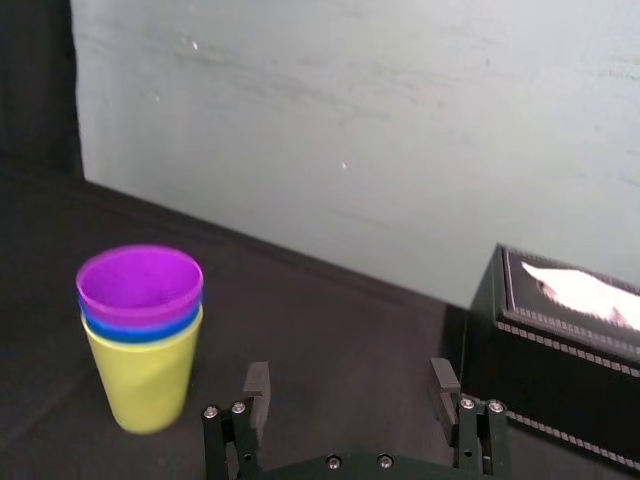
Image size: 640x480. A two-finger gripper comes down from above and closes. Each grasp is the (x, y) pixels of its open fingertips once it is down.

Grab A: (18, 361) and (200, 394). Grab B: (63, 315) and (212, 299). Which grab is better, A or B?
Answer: B

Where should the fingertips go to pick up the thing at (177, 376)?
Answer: [[59, 326], [219, 310]]

